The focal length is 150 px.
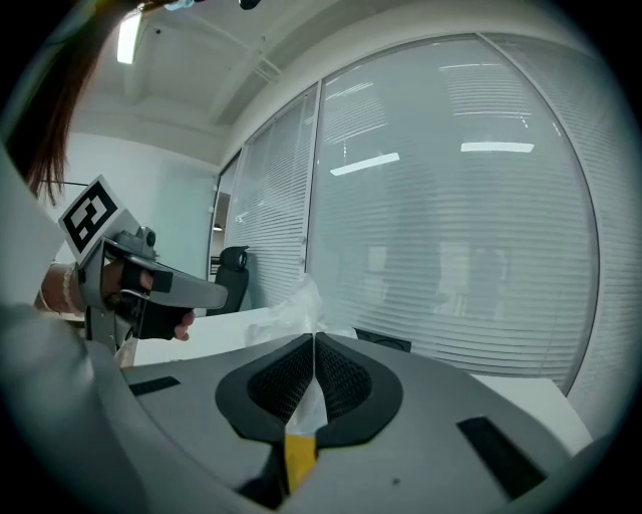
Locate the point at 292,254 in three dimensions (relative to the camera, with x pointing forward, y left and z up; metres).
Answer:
(0.722, 0.139, 0.008)

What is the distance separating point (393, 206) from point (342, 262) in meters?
0.261

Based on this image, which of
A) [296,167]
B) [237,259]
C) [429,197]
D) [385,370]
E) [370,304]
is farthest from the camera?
[237,259]

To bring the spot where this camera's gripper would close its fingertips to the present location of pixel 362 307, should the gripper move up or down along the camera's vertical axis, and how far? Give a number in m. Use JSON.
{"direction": "down", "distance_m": 0.121}

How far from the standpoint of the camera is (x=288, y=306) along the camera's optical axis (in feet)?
0.411

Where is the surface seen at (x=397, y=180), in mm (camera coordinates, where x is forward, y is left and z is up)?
(436, -250, 249)

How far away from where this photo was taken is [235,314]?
2.050 feet

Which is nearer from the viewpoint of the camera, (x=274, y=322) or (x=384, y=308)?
(x=274, y=322)

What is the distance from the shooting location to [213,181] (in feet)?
5.989

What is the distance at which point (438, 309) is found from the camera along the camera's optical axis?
0.345m

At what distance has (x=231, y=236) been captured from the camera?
1247 mm

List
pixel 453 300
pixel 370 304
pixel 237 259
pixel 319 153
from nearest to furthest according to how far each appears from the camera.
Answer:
1. pixel 453 300
2. pixel 370 304
3. pixel 319 153
4. pixel 237 259

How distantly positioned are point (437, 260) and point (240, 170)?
171.8cm

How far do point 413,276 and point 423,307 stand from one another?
0.094 meters

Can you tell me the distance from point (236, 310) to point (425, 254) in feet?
2.945

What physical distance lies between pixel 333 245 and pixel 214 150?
2.663 m

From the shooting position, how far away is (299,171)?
740 millimetres

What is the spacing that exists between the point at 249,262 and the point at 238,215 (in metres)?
0.496

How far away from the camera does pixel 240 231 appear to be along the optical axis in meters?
1.130

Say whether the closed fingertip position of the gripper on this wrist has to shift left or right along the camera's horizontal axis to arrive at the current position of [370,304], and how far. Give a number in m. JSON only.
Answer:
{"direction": "right", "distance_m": 0.170}

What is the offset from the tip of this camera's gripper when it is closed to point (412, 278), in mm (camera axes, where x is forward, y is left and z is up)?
(292, -272, -12)

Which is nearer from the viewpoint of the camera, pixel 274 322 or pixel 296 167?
pixel 274 322

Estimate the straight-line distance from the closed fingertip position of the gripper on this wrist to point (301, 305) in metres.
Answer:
0.024

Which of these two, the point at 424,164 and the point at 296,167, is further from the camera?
the point at 296,167

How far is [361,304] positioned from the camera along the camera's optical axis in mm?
492

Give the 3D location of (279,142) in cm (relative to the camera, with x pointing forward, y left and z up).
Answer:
(90.8, 29.7, 81.1)

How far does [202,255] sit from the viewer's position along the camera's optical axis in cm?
181.1
